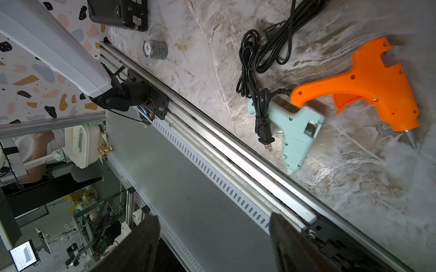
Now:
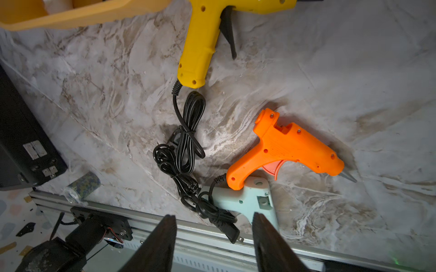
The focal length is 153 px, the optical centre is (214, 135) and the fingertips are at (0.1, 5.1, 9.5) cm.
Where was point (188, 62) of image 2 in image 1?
out of view
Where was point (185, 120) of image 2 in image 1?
[296, 14]
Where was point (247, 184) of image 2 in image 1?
[308, 105]
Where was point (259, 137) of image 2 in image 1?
[352, 65]
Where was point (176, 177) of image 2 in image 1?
[246, 70]
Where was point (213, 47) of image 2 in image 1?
out of view
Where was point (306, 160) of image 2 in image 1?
[385, 102]
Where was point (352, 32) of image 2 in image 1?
out of view
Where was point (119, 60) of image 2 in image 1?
out of view
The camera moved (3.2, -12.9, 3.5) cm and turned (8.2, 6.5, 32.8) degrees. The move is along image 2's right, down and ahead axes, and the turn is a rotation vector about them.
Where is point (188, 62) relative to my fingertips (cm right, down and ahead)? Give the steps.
Same point in image 1: out of view, so can't triangulate
Depth by eye ≈ 16.5 cm
Right of the camera ≈ -2.8 cm
Down from the camera ≈ -7.4 cm
Offset = (right, down, depth) - fingertips = (-2.8, -7.4, 16.5) - (0.1, 5.1, 9.5) = (-2.9, -12.5, 7.0) cm
Between the fingers? no
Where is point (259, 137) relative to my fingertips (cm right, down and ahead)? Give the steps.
Same point in image 1: (352, 65)
Lens distortion: small
Corrected for the turn = (352, 65) rotated by (-8.2, -6.5, -32.8) degrees = (271, 44)
Shift in y = 44 - 137 = -93 px
Pixels from centre = 44 - 135 = -91 px
Depth = (focal length · move down - pixels from centre · move ahead) / shift = (153 · (-12.9) - (-91) · 3.5) / (-93) = (-1973.7 - (-318.5)) / (-93) = -1655.2 / (-93) = 17.8 cm
Right of the camera = (x - centre x) · depth / focal length = (259 - 214) · 17.8 / 153 = 5.2 cm
Down from the camera = (y - centre y) · depth / focal length = (137 - 135) · 17.8 / 153 = 0.2 cm
Offset = (right, down, depth) - fingertips = (5.2, 0.2, 17.8) - (0.1, 5.1, 9.5) = (5.1, -4.9, 8.3) cm
Between the fingers? no
